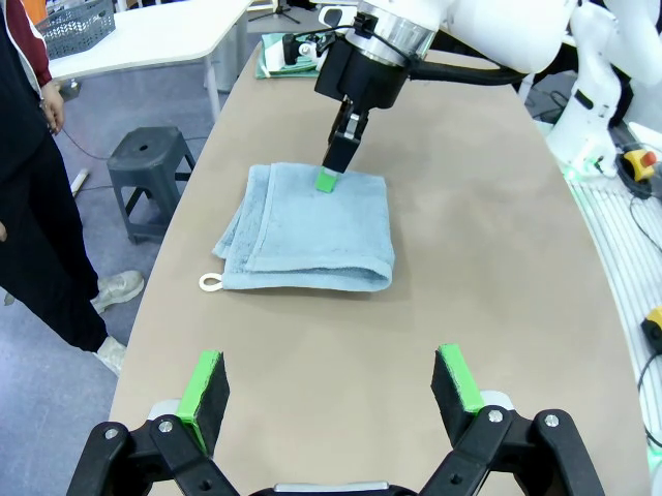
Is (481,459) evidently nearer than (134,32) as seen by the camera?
Yes

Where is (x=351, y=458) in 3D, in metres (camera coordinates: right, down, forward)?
(0.020, 0.182, 0.302)

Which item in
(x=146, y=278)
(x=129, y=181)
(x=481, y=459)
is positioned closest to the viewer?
(x=481, y=459)

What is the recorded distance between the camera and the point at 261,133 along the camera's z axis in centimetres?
57.2

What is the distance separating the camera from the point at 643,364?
48.8 centimetres

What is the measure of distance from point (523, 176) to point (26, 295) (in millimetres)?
1110

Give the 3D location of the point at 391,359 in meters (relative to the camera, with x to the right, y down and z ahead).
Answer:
(0.062, 0.104, 0.361)

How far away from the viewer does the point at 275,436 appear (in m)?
0.311

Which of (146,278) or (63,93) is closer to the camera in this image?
(146,278)

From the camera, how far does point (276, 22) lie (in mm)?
2951

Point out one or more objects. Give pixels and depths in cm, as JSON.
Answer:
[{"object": "basket", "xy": [74, 26], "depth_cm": 85.6}, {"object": "stool", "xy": [151, 165], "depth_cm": 120.8}]

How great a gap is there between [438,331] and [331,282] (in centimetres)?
12.5

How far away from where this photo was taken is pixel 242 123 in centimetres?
59.0

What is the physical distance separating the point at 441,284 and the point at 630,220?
26.67 inches

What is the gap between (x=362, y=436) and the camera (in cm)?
31.4

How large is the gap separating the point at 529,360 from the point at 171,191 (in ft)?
4.351

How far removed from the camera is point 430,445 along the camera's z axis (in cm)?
30.9

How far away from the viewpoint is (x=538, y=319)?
388mm
